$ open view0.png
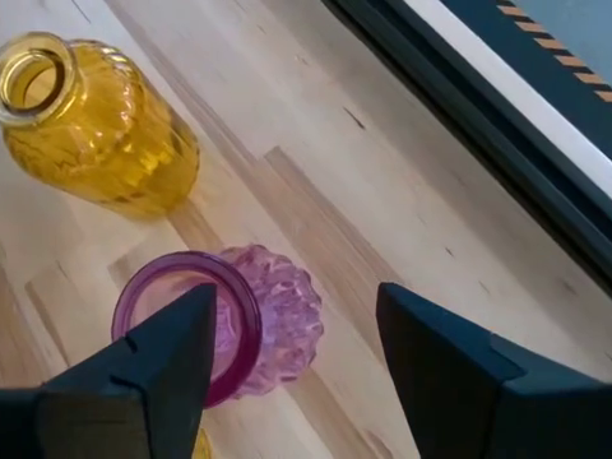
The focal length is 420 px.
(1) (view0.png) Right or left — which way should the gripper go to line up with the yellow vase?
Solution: left
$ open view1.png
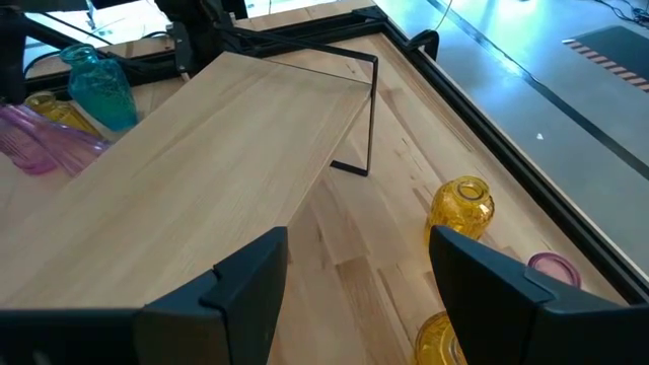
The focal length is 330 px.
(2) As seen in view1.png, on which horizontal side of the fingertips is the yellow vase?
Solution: right
